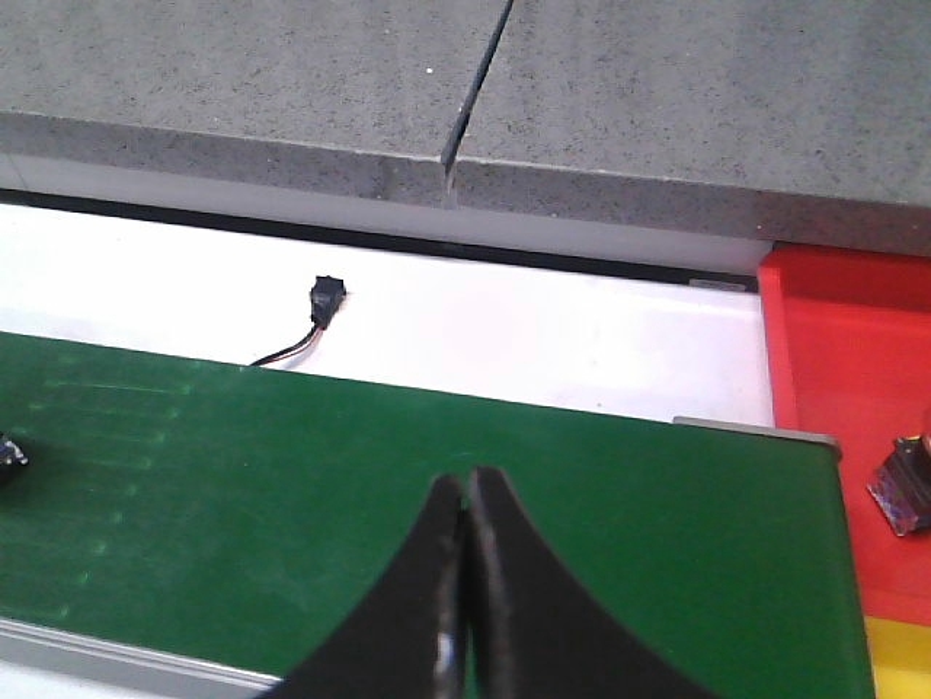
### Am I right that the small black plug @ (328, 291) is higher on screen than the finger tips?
yes

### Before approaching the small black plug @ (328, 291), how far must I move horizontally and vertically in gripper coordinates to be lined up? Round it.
10 centimeters left and 8 centimeters down

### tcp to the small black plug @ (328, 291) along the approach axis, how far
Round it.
approximately 39 centimeters

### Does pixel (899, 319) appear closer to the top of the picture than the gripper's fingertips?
yes

